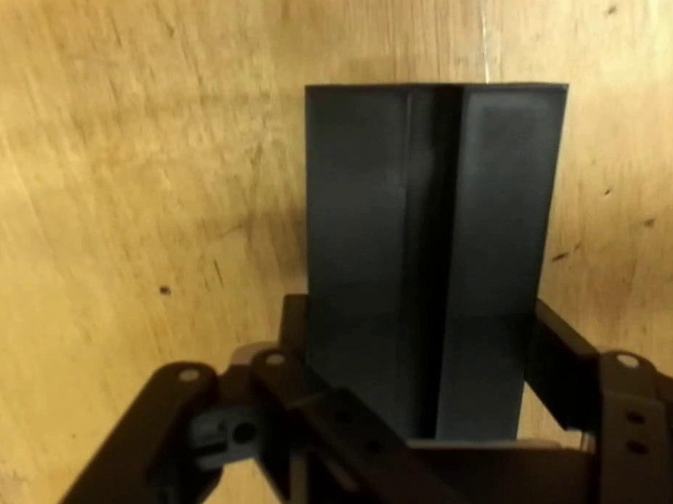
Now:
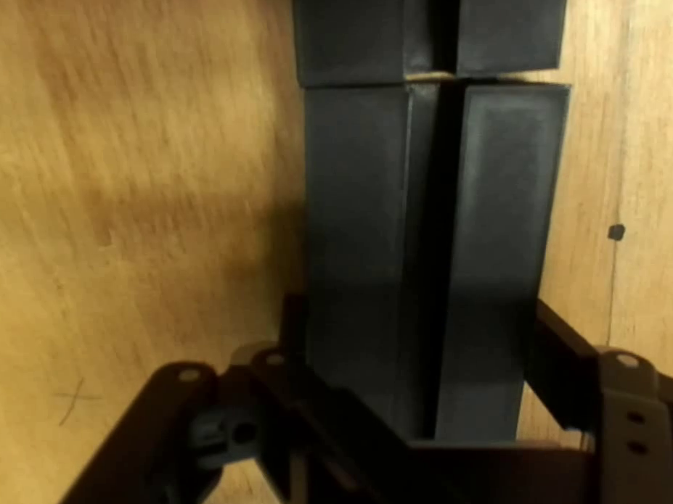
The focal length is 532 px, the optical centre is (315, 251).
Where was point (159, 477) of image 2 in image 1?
on the gripper
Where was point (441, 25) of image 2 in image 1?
out of view
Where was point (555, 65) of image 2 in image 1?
out of view
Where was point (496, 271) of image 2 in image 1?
moved
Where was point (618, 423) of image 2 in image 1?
on the gripper
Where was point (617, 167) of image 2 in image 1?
out of view
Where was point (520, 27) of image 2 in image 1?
out of view
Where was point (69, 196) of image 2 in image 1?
out of view
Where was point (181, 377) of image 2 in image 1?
on the gripper
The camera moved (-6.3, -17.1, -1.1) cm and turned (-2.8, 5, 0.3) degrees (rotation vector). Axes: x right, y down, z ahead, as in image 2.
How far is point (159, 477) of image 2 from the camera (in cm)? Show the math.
Same point in image 1: it moves with the camera, so can't triangulate
Depth ≈ 8.6 cm
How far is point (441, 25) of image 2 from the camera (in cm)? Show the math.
Same point in image 1: out of view, so can't triangulate
Depth ≈ 12.2 cm
